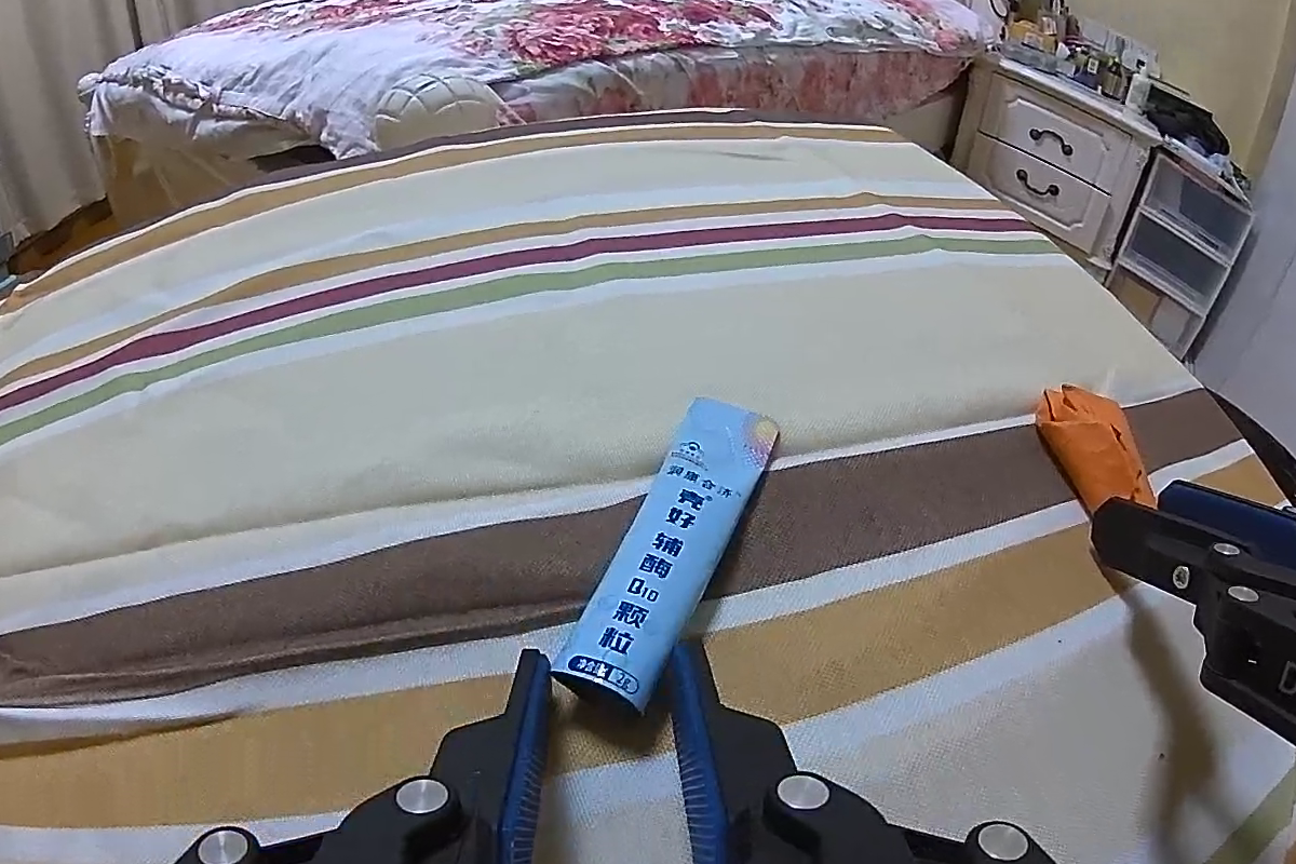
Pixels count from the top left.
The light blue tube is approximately 2.0 cm in width.
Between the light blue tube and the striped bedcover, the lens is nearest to the light blue tube.
